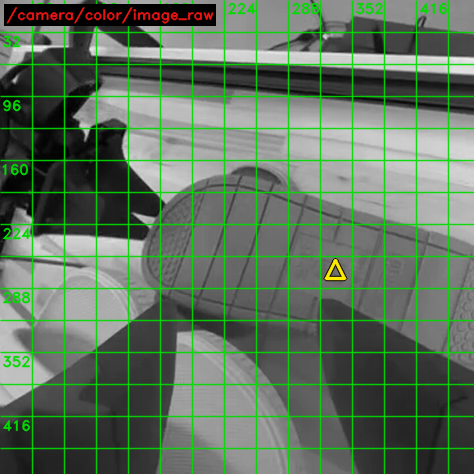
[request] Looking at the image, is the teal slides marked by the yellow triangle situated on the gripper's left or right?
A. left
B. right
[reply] B
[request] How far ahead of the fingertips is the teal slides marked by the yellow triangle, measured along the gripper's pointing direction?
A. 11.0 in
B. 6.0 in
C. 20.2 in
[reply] B
